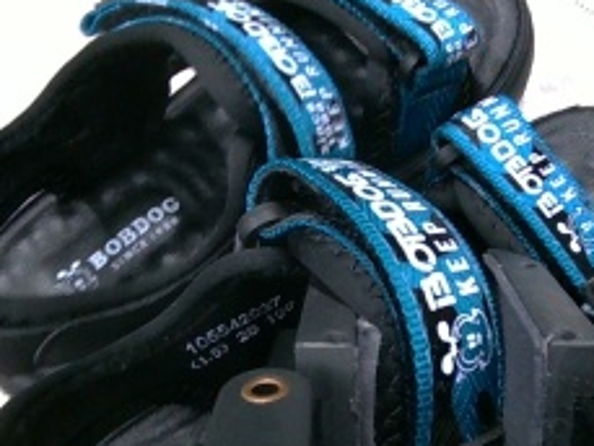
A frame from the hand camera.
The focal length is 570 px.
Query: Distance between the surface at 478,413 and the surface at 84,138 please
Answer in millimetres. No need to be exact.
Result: 126 mm
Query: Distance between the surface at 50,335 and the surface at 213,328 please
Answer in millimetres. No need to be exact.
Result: 25 mm
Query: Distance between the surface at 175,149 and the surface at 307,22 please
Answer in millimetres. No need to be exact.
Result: 56 mm
